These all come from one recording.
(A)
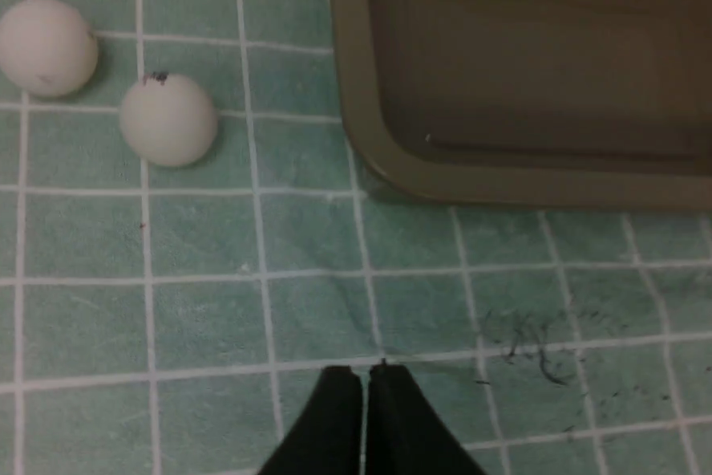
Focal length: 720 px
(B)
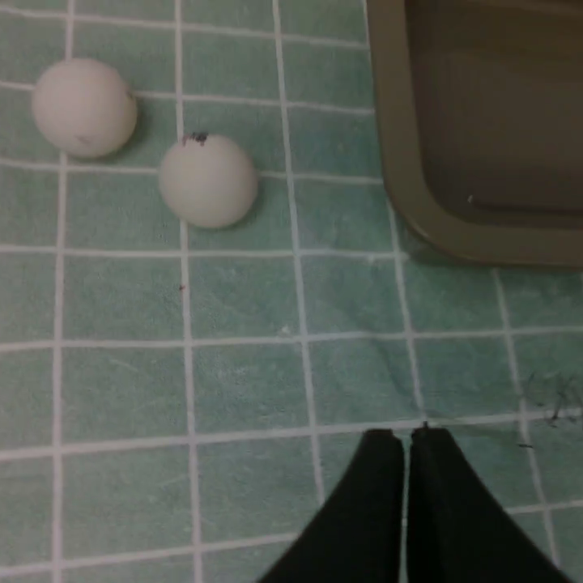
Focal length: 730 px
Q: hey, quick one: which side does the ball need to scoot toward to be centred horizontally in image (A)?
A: Right
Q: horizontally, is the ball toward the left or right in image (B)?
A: Left
